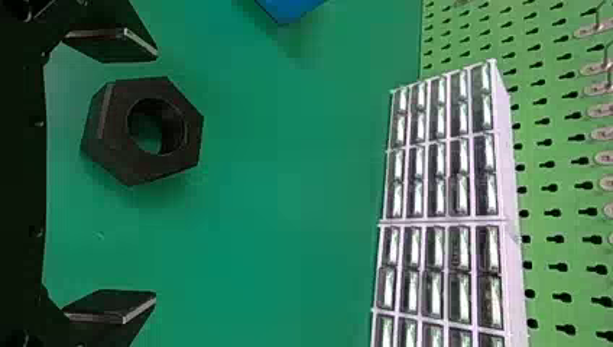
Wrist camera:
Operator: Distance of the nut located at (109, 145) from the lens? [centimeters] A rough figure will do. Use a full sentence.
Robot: Along the camera's viewing axis, the nut located at (109, 145) is 24 centimetres out.
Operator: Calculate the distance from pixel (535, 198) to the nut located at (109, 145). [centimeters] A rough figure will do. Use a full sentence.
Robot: Pixel (535, 198) and the nut located at (109, 145) are 71 centimetres apart.
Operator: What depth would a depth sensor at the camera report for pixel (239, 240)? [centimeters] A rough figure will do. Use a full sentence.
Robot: The range from the camera to pixel (239, 240) is 38 centimetres.
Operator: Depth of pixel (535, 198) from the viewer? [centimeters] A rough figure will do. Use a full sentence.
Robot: The depth of pixel (535, 198) is 61 centimetres.
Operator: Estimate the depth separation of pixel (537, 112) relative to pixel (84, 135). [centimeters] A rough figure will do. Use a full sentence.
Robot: Along the viewing axis, pixel (537, 112) lies beyond pixel (84, 135) by 41 centimetres.
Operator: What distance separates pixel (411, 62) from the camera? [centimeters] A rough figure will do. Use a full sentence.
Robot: Seen from the camera, pixel (411, 62) lies at a depth of 87 centimetres.
